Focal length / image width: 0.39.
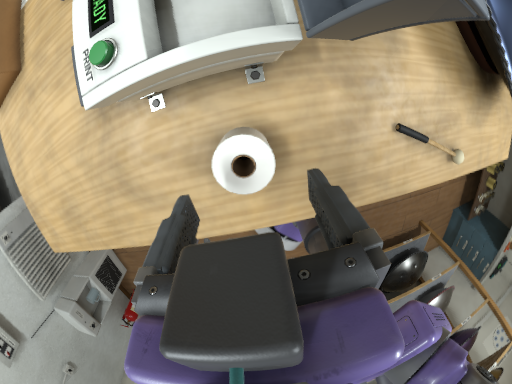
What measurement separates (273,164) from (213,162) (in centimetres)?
6.5

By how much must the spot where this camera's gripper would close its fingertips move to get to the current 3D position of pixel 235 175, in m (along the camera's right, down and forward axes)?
(-0.018, -0.022, 0.058)

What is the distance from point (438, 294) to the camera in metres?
0.846

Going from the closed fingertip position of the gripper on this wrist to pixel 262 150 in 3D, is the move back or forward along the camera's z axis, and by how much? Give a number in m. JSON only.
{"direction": "forward", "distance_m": 0.047}

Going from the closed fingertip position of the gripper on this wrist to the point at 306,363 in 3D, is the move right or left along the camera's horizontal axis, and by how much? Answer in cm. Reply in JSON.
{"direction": "right", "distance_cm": 1.8}

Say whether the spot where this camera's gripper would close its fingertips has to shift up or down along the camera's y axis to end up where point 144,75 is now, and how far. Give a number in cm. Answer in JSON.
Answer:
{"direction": "up", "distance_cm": 9.5}

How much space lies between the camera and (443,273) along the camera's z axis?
0.933m

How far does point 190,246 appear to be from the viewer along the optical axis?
5.6 centimetres

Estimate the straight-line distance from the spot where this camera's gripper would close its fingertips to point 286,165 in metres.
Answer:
0.135

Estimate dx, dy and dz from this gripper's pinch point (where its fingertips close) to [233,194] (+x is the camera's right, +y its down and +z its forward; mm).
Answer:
(-29, 0, 136)

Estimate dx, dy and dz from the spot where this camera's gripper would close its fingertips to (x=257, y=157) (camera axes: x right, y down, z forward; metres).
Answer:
(0.006, -0.040, 0.050)

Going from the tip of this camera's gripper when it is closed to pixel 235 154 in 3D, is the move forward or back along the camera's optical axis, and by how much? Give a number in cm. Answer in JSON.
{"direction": "forward", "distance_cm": 4.7}

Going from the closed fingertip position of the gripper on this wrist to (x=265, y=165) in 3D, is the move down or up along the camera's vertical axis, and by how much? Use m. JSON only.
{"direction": "up", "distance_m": 0.032}

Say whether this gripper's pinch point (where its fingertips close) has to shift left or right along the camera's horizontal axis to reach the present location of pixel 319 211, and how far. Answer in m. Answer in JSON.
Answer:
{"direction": "right", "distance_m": 0.049}

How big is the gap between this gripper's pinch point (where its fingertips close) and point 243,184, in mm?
66

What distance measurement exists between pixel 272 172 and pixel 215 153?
0.215ft

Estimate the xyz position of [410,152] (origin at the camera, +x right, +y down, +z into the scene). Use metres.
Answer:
(0.276, -0.071, 0.273)

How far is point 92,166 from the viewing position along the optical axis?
10.12 inches

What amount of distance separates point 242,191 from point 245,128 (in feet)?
0.258

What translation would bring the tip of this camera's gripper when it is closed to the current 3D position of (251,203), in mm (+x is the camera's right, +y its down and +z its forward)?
(-2, 14, 145)
